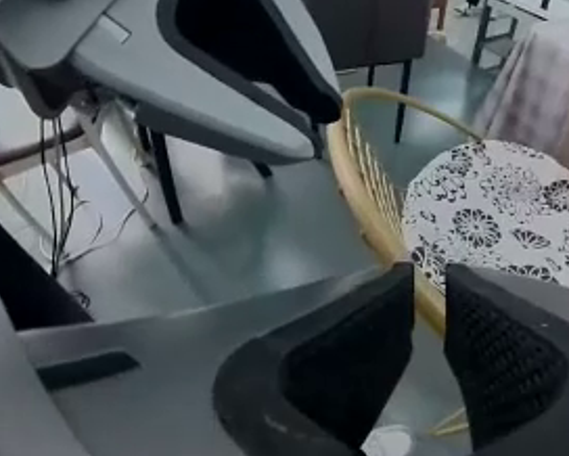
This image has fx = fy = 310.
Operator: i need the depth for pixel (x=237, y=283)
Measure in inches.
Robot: 38.9 inches
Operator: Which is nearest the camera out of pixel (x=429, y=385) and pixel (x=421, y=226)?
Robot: Pixel (x=421, y=226)
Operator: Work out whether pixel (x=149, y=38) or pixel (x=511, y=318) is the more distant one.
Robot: Pixel (x=149, y=38)
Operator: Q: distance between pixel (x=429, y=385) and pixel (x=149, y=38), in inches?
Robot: 34.4 inches
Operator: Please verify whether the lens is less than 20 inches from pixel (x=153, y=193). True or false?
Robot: False
